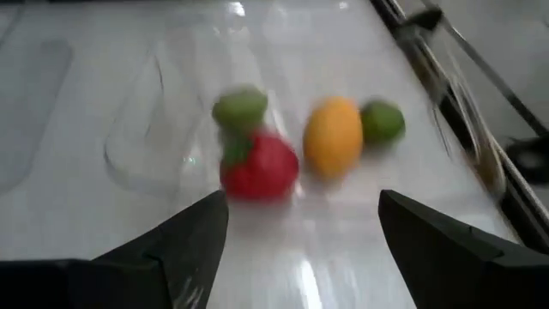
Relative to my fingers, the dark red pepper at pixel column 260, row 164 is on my left.
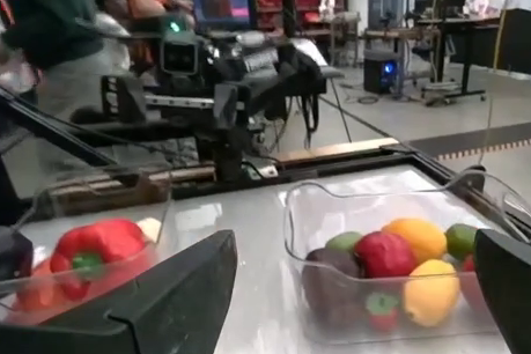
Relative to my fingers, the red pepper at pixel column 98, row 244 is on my left.
